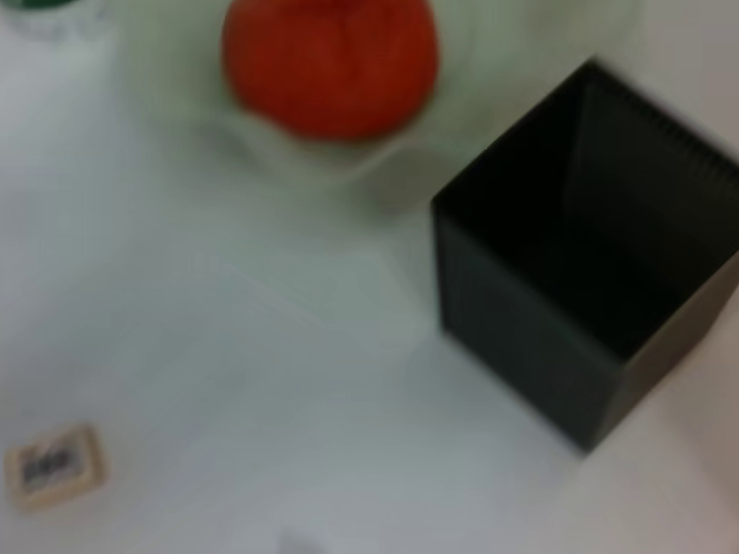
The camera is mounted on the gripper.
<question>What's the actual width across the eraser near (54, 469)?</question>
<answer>Something like 2.3cm.</answer>
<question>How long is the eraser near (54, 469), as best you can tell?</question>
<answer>I'd guess 3.4cm.</answer>
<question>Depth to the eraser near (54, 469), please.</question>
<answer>About 37.2cm from the camera.</answer>
